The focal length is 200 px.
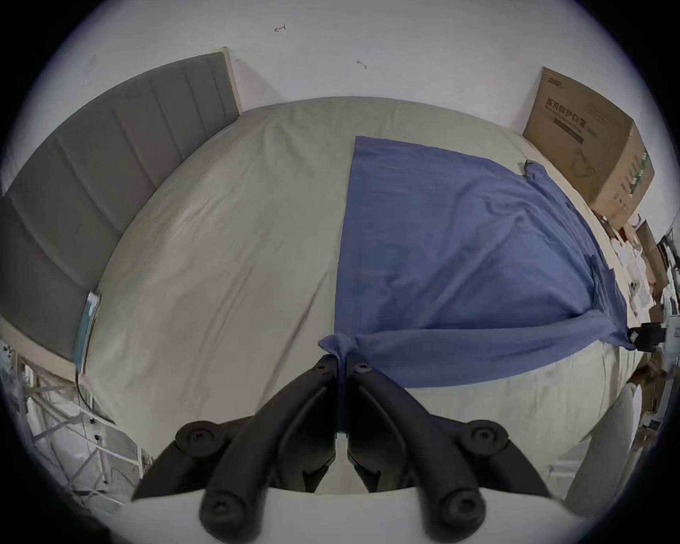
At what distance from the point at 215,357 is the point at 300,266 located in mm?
130

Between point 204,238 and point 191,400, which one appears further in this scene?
point 204,238

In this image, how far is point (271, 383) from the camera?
0.496ft

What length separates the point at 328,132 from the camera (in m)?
0.40

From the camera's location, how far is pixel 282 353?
0.17 m

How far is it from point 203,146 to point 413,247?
0.71 meters

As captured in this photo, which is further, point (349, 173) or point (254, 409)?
point (349, 173)

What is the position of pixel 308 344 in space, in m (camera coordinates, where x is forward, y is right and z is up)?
(0.169, -0.028, -0.063)

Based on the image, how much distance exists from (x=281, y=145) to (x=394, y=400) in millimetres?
479

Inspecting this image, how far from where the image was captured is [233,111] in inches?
24.58

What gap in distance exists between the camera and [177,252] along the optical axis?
0.23m

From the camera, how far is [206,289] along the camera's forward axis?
0.20m

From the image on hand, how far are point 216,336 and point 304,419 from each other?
15.9cm

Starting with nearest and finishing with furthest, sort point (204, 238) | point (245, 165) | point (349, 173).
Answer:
point (204, 238) → point (349, 173) → point (245, 165)

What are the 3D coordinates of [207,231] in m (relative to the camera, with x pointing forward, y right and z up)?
(0.251, -0.196, 0.061)

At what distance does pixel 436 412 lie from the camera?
12.9 centimetres

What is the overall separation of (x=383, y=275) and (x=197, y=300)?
21.0 cm

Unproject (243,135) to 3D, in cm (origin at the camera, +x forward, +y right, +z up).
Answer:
(45.6, -28.1, 40.1)

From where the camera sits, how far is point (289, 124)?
0.46 meters

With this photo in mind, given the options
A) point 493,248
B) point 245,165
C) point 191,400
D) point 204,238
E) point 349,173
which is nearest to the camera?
point 191,400

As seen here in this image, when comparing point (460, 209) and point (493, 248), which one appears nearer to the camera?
point (493, 248)

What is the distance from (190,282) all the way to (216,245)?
61 millimetres

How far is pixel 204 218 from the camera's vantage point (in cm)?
26.6
